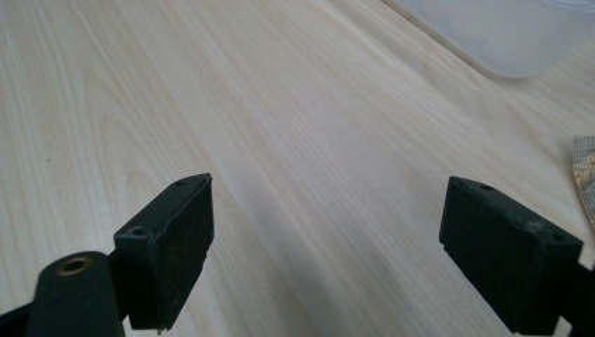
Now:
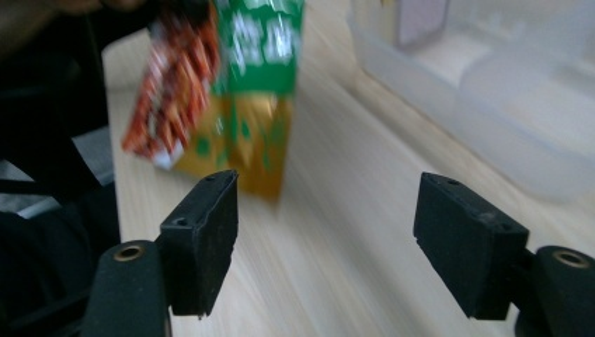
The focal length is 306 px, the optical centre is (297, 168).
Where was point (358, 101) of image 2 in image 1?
out of view
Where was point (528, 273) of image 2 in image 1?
on the gripper
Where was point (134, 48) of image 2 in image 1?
out of view
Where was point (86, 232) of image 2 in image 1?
out of view
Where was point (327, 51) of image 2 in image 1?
out of view
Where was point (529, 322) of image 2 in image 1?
on the gripper
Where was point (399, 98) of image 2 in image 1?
out of view
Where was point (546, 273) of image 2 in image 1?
on the gripper
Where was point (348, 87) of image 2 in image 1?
out of view
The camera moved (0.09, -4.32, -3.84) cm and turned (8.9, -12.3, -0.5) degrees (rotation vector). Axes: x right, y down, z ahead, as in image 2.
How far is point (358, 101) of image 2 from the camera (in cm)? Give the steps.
Match in image 1: out of view, so can't triangulate
Depth by eye ≈ 28.0 cm
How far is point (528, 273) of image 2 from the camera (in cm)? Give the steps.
Match in image 1: it moves with the camera, so can't triangulate
Depth by eye ≈ 6.5 cm
